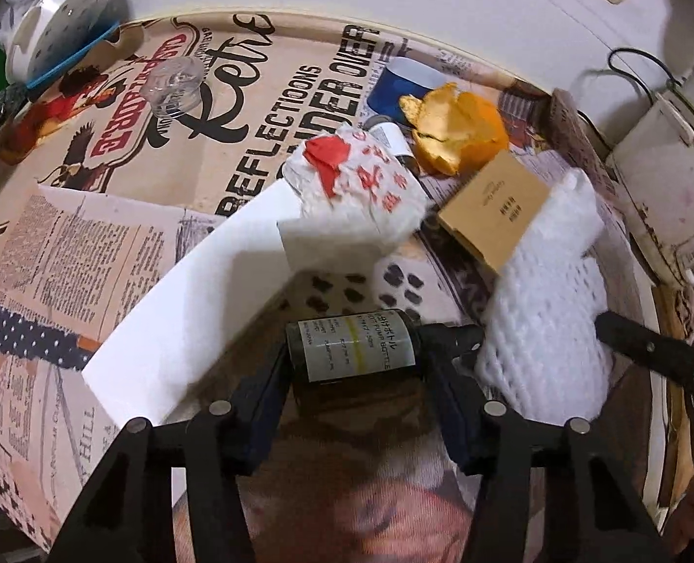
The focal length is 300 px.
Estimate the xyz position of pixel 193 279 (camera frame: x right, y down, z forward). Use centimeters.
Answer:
(-7.3, -0.1, 13.0)

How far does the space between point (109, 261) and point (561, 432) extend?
8.88 inches

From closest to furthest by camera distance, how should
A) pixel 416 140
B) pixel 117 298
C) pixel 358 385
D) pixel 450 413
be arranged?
pixel 450 413 → pixel 358 385 → pixel 117 298 → pixel 416 140

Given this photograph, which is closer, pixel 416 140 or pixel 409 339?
pixel 409 339

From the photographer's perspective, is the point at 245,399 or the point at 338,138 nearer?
the point at 245,399

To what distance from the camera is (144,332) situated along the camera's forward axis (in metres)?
0.115

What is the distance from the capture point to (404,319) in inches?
4.66

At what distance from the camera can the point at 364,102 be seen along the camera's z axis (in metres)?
0.237

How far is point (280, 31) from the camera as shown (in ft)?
0.857

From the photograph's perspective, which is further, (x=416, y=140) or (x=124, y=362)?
(x=416, y=140)

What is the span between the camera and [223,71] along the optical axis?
0.229 meters

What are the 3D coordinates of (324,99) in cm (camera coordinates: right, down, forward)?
(-2.1, -15.9, 22.8)

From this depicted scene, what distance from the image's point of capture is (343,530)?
0.360 ft

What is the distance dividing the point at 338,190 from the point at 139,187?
15.0 cm

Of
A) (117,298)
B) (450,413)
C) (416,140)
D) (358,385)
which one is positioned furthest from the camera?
(416,140)

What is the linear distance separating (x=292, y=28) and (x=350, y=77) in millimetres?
117

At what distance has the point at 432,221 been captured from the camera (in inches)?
7.56

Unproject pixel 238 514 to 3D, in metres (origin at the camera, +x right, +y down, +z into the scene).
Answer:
(-0.023, 0.049, 0.046)

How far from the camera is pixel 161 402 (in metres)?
0.106

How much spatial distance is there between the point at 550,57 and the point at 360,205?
0.385 metres

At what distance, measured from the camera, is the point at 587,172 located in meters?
0.276

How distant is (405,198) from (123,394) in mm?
153

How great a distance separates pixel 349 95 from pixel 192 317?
230 mm
